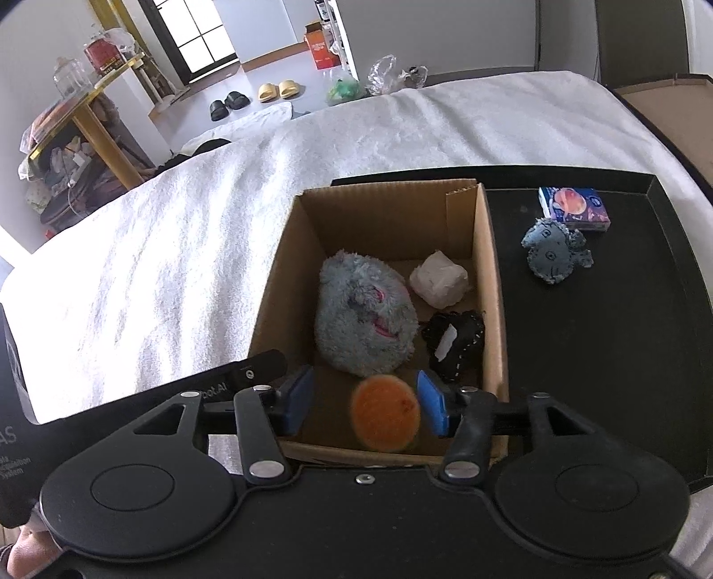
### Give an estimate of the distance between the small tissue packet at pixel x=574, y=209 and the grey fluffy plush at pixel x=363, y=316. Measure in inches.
9.3 in.

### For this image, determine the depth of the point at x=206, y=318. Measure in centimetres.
33.6 cm.

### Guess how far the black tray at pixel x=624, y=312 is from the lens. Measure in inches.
9.2 in.

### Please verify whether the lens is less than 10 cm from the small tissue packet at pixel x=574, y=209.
Nope.

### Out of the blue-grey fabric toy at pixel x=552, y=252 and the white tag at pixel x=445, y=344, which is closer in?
The white tag.

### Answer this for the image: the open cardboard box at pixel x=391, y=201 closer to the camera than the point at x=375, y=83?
Yep.

